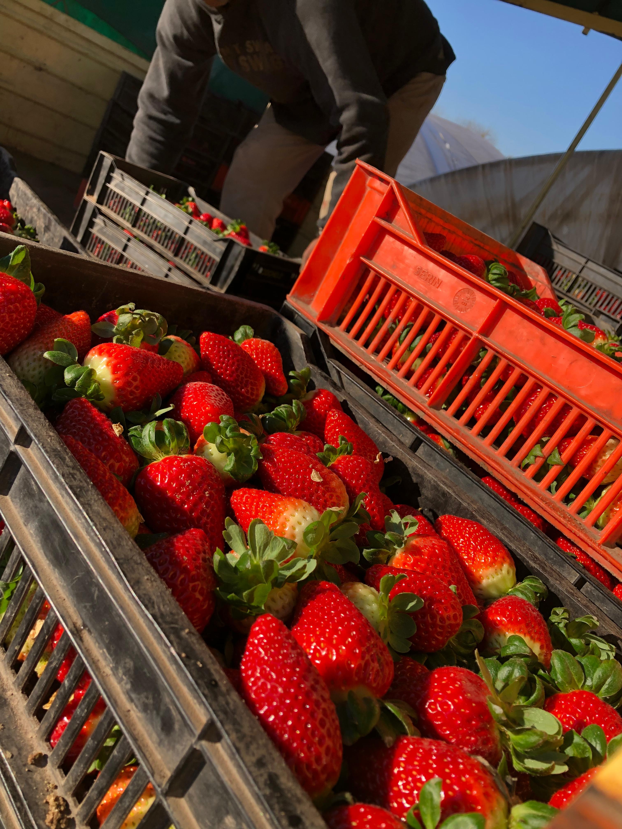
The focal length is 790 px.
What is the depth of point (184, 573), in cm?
27.4
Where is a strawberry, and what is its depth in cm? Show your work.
Location: (292, 704)
Edges: (257, 619), (328, 790)
Span in pixels = sqrt((328 - 257)^2 + (790 - 619)^2) = 185 px
True span ≈ 5.7 cm
Distance from the camera = focal length * true span / span in pixels = 790 * 5.7 / 185 = 24.3 cm
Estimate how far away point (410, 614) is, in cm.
30.5
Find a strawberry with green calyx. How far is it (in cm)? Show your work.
Location: (344, 656)
Edges: (313, 581), (372, 727)
Span in pixels = sqrt((372 - 313)^2 + (727 - 581)^2) = 157 px
True span ≈ 5.3 cm
Distance from the camera = focal length * true span / span in pixels = 790 * 5.3 / 157 = 26.7 cm
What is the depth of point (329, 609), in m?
0.277
